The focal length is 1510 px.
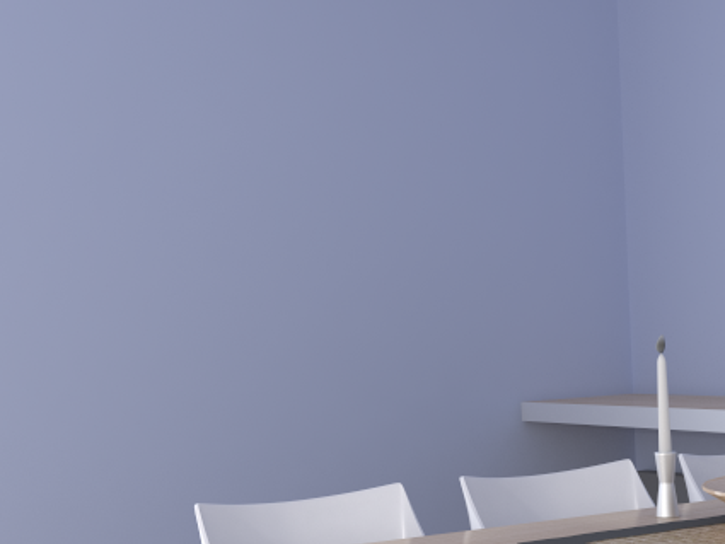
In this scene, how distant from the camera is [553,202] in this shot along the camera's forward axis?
499cm

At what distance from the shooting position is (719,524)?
106 inches

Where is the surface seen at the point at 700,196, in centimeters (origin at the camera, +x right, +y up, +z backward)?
(108, 24, -479)

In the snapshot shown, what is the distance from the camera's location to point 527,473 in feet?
16.0

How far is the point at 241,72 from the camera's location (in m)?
4.49

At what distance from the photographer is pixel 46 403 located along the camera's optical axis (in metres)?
4.17

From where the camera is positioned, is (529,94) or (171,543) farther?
(529,94)

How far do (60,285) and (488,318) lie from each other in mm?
1395

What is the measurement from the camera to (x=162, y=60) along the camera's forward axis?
14.4 ft

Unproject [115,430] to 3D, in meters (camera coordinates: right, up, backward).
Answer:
(-0.69, -0.44, -4.25)

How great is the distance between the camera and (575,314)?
5010 millimetres

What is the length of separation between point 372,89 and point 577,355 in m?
1.13

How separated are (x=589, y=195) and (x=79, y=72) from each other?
1.76 meters

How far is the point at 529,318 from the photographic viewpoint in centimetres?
492

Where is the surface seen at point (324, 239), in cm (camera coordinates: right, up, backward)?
(-11, 10, -459)

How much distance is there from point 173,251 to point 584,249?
1.45 metres

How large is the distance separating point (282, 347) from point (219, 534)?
5.62ft

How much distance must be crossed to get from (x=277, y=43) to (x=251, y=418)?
3.66 feet

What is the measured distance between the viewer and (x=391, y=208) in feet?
15.4

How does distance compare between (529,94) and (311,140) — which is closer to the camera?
(311,140)

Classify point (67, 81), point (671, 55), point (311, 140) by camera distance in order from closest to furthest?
point (67, 81), point (311, 140), point (671, 55)

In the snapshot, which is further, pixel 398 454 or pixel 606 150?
pixel 606 150

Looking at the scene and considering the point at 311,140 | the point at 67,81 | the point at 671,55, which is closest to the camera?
the point at 67,81
